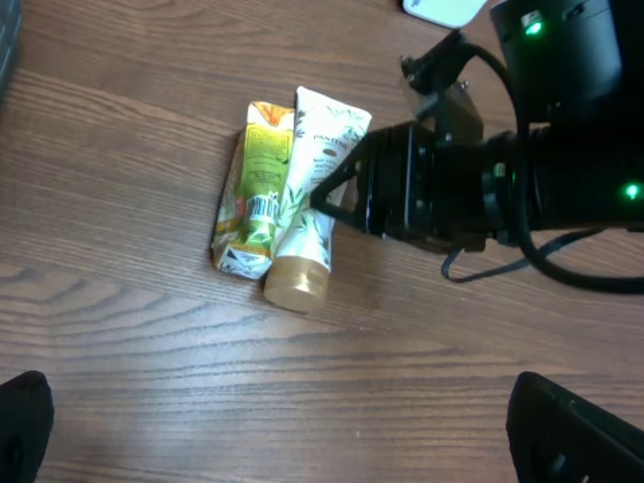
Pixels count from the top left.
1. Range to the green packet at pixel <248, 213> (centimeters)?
31.1
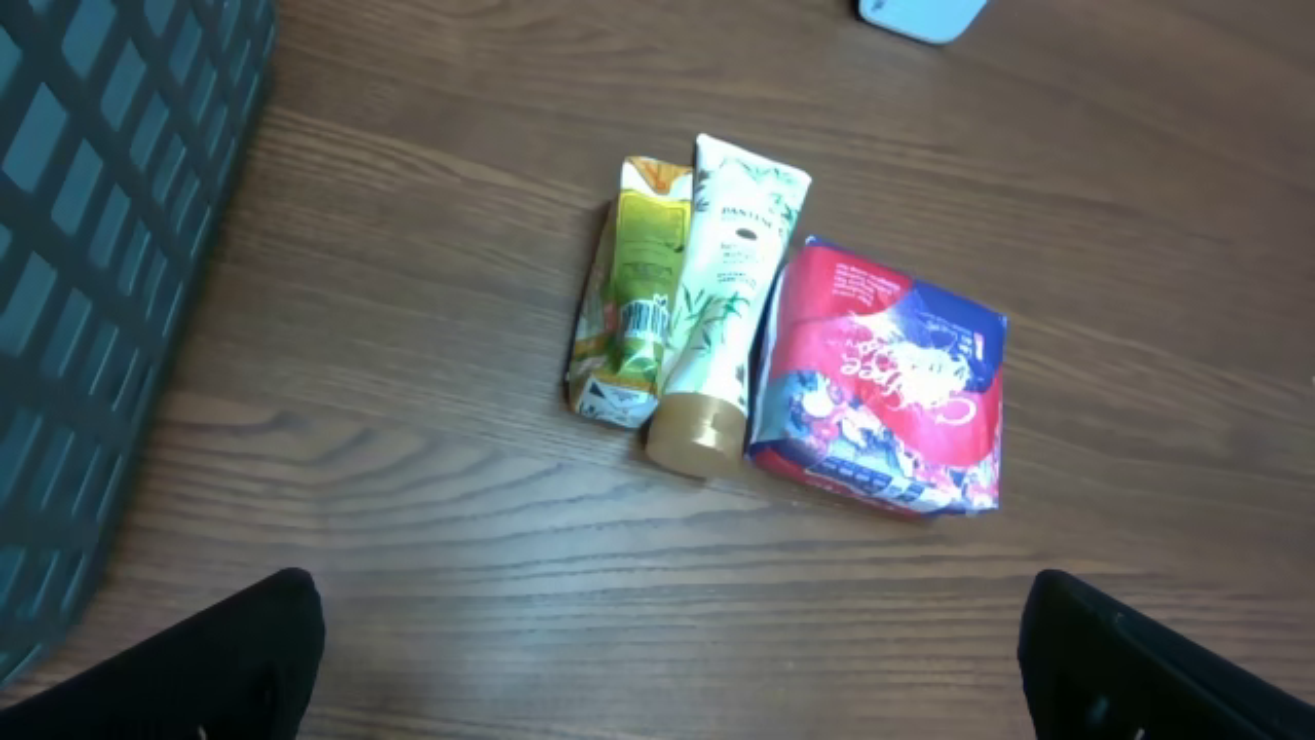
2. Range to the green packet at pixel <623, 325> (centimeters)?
31.1
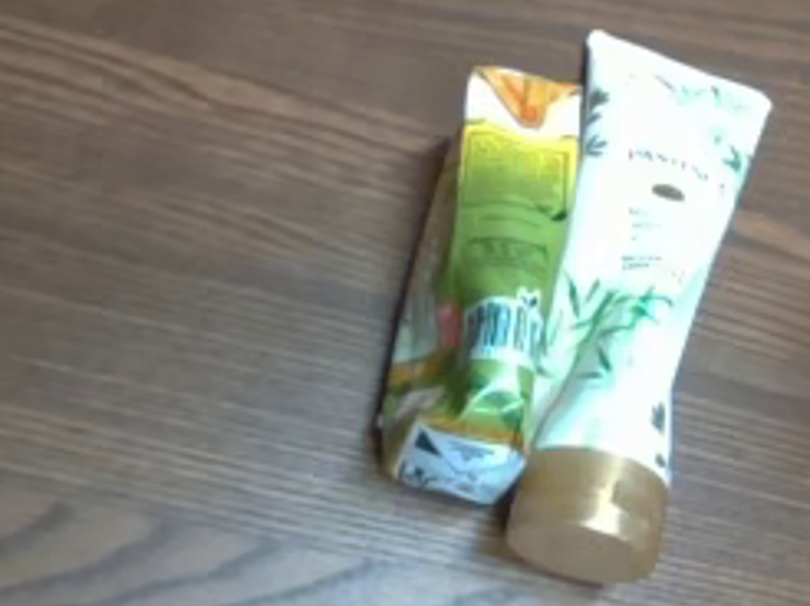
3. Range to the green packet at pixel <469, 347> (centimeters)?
31.0
